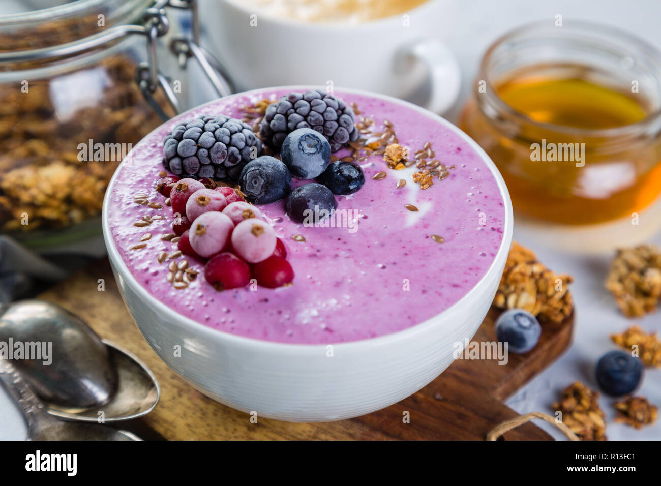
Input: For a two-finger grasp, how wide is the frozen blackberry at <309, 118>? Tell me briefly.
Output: Best guess: 2.0 centimetres.
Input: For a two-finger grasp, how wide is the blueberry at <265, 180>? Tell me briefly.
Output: Best guess: 1.5 centimetres.
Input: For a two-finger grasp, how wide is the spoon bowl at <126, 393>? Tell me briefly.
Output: Best guess: 3.3 centimetres.
